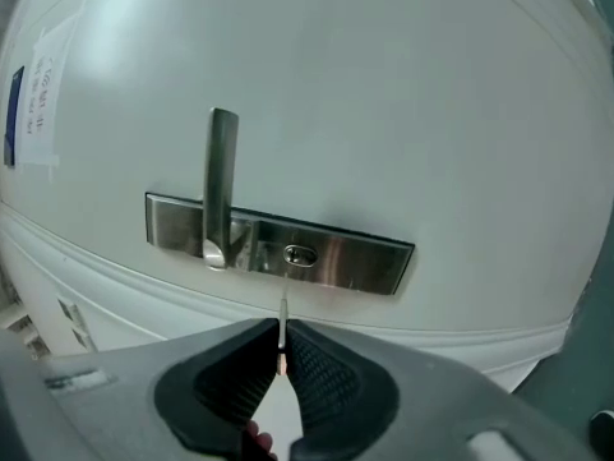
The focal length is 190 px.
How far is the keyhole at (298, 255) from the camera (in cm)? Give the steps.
Physical size: about 3.6 cm
Opposite edges: (283, 253), (317, 258)
Apparent size = sqrt((317 - 283)^2 + (258 - 253)^2) = 34 px
Depth = focal length * physical size / apparent size = 190 * 3.6 / 34 = 20.1 cm
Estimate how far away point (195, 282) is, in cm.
23.5
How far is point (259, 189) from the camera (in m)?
0.189
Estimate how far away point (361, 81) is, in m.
0.149
